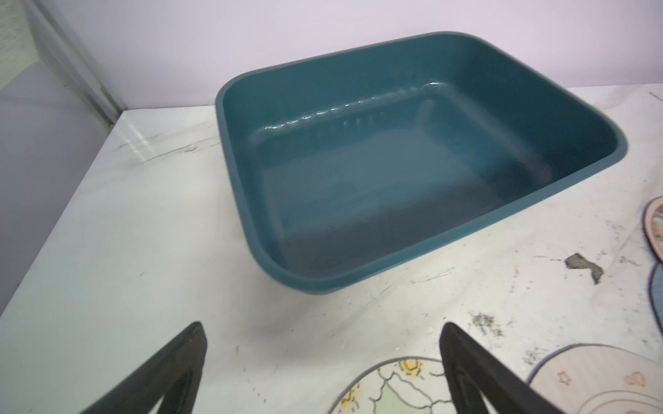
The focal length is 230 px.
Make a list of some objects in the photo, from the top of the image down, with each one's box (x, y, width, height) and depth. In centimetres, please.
- teal plastic bin: [216, 32, 411, 261]; 27.0 cm
- round patterned coaster: [328, 357, 127, 57]; 16.8 cm

